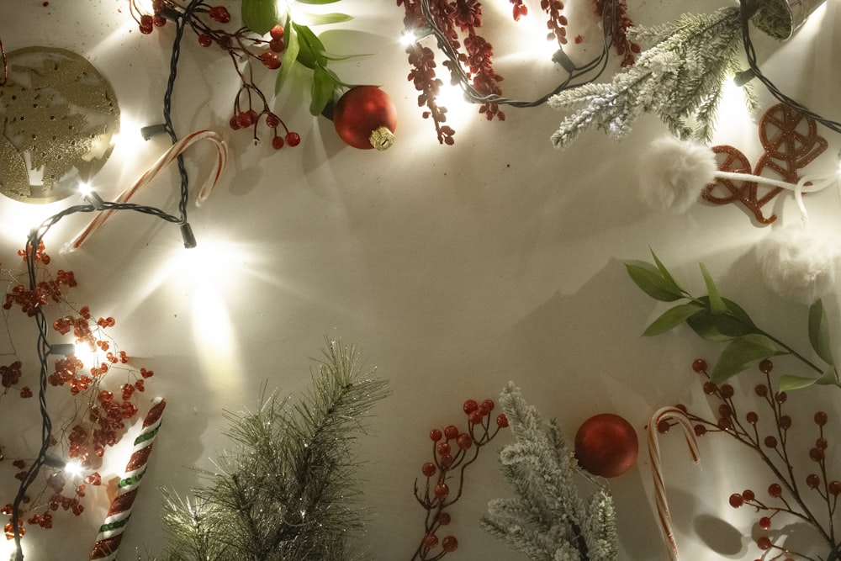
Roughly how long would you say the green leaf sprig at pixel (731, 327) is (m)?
around 0.232 meters

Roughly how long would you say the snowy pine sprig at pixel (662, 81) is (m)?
around 0.167 meters

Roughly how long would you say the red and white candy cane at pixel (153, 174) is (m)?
around 0.183 meters

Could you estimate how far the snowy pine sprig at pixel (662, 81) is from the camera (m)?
It's roughly 0.644 meters from the lens.

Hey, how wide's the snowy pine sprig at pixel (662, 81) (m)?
0.103 meters, roughly.

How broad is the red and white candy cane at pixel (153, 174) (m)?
I'd say 0.058 meters.

